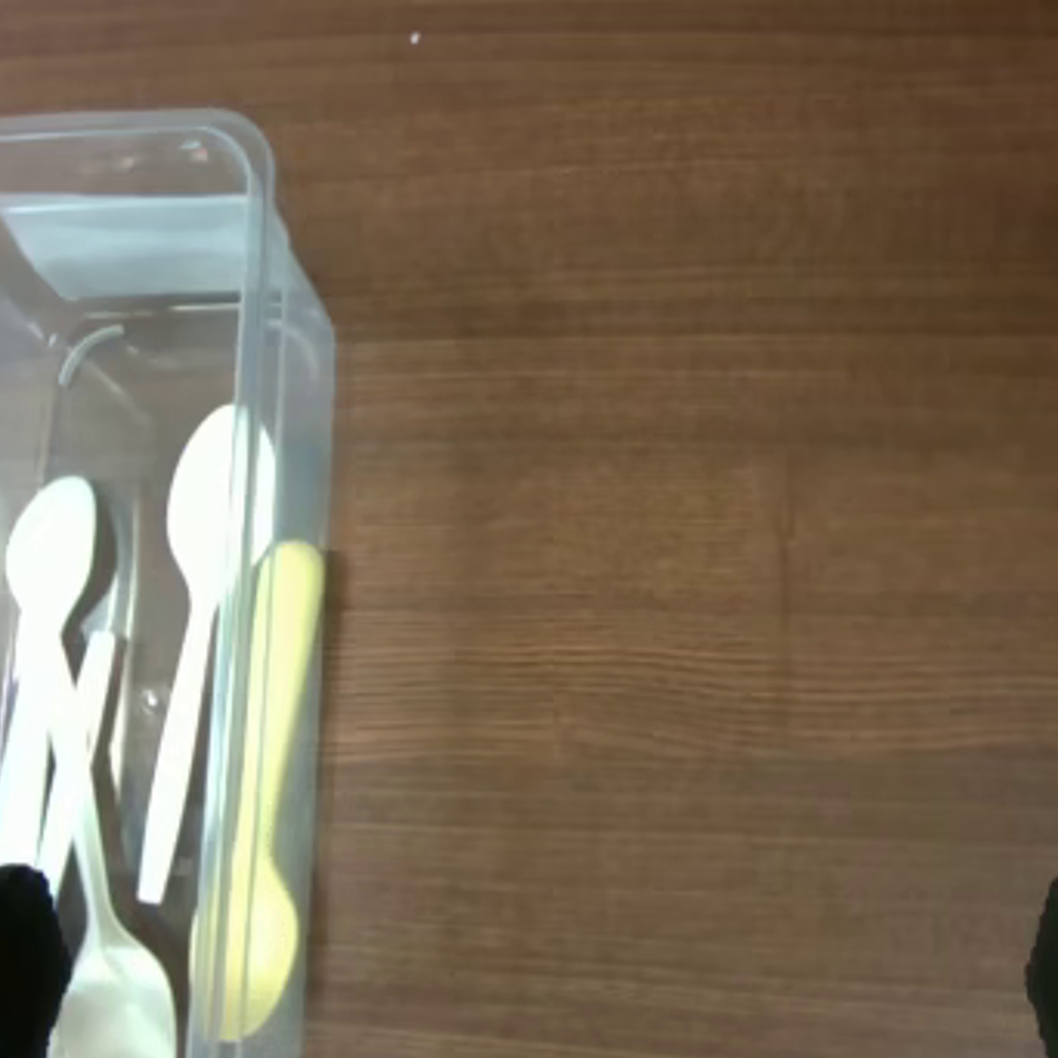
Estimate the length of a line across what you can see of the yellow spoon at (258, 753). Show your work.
Actual size ≈ 15.3 cm
Edge pixels: (239, 1038), (273, 548)
Apparent size = √((273 - 239)² + (1038 - 548)²) = 491 px
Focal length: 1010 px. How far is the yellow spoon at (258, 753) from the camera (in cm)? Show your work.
Depth = focal length · actual size / apparent size = 1010 · 15.3 / 491 = 31.5 cm
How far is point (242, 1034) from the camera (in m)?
0.305
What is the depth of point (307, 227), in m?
0.384
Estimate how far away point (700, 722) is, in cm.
33.1
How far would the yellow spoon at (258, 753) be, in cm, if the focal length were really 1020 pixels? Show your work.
Depth = focal length · actual size / apparent size = 1020 · 15.3 / 491 = 31.8 cm
